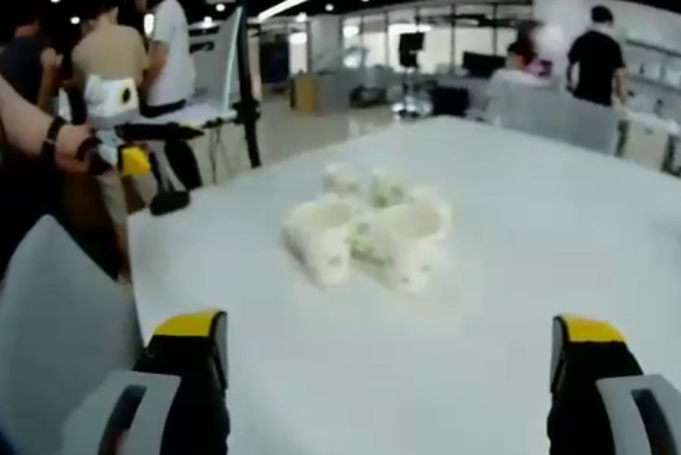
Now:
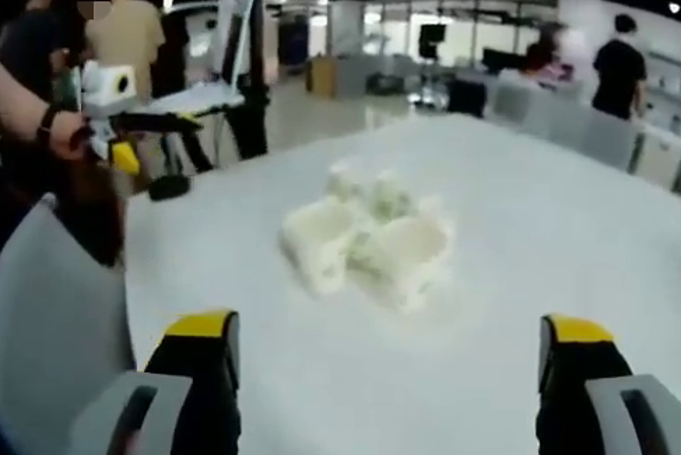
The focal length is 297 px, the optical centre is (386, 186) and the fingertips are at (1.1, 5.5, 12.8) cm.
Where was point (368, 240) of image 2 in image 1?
[369, 230]
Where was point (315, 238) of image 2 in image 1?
[321, 226]
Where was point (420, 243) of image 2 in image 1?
[418, 223]
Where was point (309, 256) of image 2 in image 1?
[315, 247]
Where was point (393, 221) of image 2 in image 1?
[391, 207]
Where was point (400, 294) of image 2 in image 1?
[402, 276]
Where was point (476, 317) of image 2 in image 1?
[476, 295]
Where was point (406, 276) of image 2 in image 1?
[406, 254]
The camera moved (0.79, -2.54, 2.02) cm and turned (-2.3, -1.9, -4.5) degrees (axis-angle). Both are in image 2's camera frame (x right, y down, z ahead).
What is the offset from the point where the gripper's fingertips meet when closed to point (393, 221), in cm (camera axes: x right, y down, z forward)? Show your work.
Match in image 1: (391, 207)
Lens distortion: small
Without the rotation = (391, 207) rotated by (2.3, 1.9, 4.5) degrees = (400, 196)
Disparity in y = 196 - 221 = -25 px
Pixels from centre = 196 - 186 = 10 px
Depth = (focal length * move down - pixels from centre * move ahead) / disparity = (297 * (-2.54) - 10 * 2.02) / (-25) = (-754.38 - 20.2) / (-25) = -774.58 / (-25) = 31.0 cm
Right of the camera = (x - centre x) * depth / focal length = (393 - 386) * 31.0 / 297 = 0.7 cm
Down from the camera = (y - centre y) * depth / focal length = (221 - 186) * 31.0 / 297 = 3.7 cm
Offset = (right, down, depth) - fingertips = (0.7, 3.7, 31.0) - (1.1, 5.5, 12.8) = (-0.4, -1.8, 18.2) cm
Is that point where the fingertips would close? no
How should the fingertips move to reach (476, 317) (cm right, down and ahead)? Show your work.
Match in image 1: (476, 295)
Lens distortion: too large to triangulate
Estimated depth: about 29.8 cm
Right of the camera: about 10.0 cm
Down from the camera: about 14.6 cm
Offset = (right, down, depth) - fingertips = (10.0, 14.6, 29.8) - (1.1, 5.5, 12.8) = (8.9, 9.1, 17.0) cm
Is that point where the fingertips would close? no
